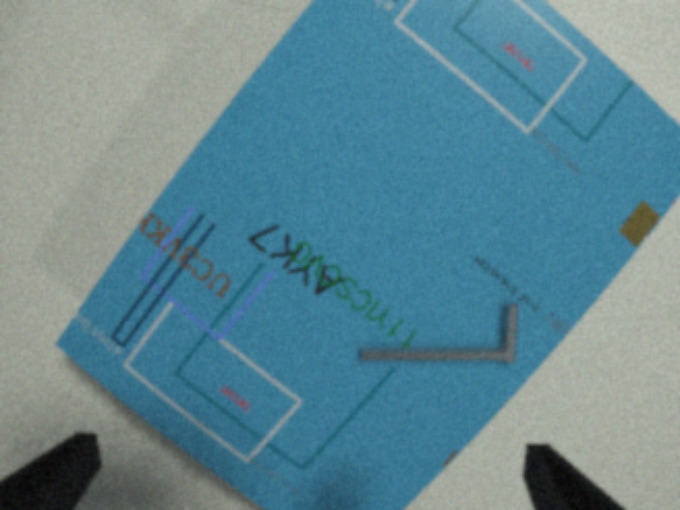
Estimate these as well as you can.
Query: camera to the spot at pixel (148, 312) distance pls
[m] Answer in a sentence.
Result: In camera coordinates, the spot at pixel (148, 312) has a depth of 0.195 metres.
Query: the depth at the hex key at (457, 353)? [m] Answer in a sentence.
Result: The camera is separated from the hex key at (457, 353) by 0.189 metres.
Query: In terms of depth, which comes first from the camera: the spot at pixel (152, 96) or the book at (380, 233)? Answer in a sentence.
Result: In the depth comparison of the spot at pixel (152, 96) and the book at (380, 233), the closer one is the book at (380, 233).
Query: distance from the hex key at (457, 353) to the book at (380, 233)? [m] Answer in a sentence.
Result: distance from the hex key at (457, 353) to the book at (380, 233) is roughly 0.041 metres
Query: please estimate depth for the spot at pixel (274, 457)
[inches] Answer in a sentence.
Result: In camera coordinates, the spot at pixel (274, 457) has a depth of 7.9 inches.
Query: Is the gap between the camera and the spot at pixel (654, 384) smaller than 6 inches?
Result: no
